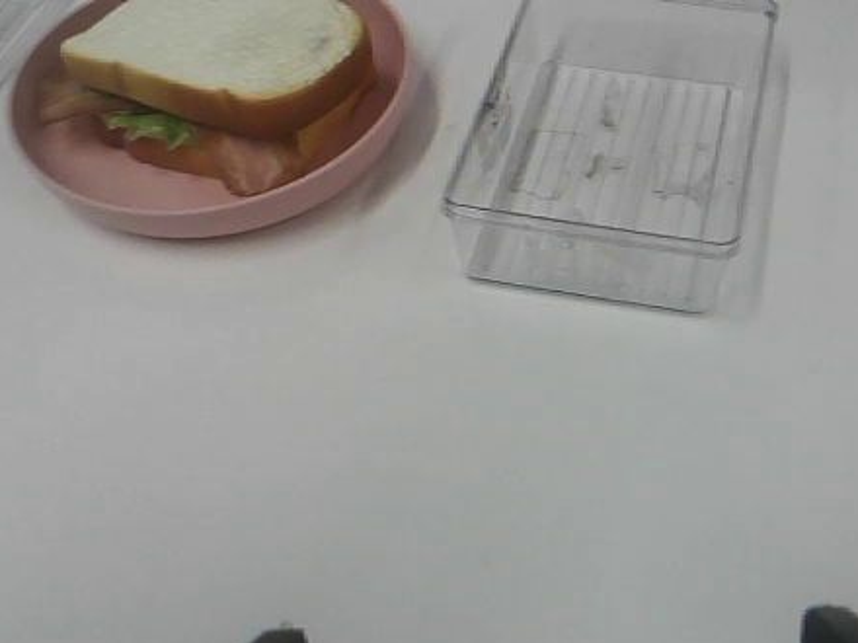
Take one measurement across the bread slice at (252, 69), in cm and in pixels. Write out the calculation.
Actual span ≈ 14.8 cm
Endpoints: (67, 69), (371, 69)
Span in pixels = 371 - 67 = 304 px
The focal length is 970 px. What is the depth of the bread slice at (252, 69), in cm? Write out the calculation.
Distance = focal length × actual span / span in pixels = 970 × 14.8 / 304 = 47.2 cm
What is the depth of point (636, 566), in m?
0.372
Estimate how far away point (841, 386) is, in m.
0.419
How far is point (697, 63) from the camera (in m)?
0.535
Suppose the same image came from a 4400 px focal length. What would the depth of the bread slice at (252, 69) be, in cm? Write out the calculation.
Distance = focal length × actual span / span in pixels = 4400 × 14.8 / 304 = 214.2 cm
